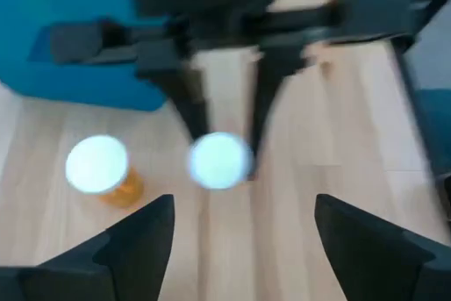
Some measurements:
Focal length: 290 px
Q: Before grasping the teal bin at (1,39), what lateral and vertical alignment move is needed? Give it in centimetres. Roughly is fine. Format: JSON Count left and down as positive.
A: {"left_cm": 23, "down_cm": -7}
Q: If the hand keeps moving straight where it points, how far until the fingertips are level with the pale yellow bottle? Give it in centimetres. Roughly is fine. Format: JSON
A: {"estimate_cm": 9}
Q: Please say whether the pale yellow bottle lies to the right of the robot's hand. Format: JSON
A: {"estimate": false}
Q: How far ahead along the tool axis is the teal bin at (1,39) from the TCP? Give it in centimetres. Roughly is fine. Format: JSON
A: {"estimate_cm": 21}
